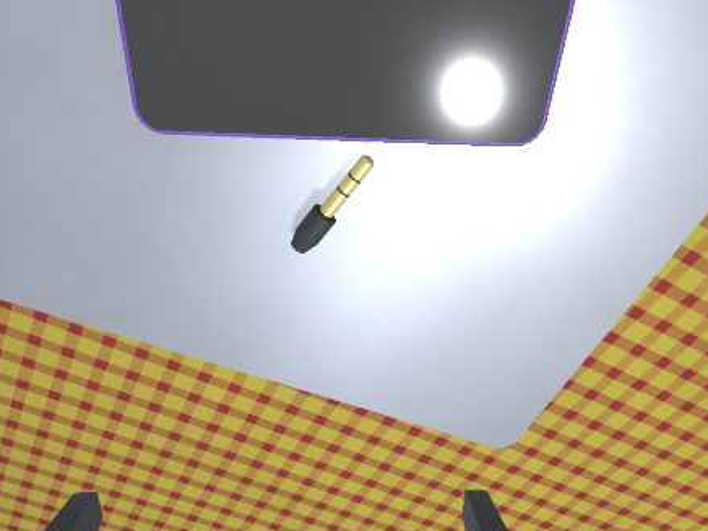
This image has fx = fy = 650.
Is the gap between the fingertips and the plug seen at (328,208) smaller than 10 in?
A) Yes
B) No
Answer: A
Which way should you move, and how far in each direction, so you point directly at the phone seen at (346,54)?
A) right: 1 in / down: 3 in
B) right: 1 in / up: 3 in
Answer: B
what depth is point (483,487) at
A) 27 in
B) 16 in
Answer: B
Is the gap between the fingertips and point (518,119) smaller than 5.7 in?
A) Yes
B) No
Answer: B
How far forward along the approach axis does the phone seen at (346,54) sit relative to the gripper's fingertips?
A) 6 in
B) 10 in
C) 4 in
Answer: A
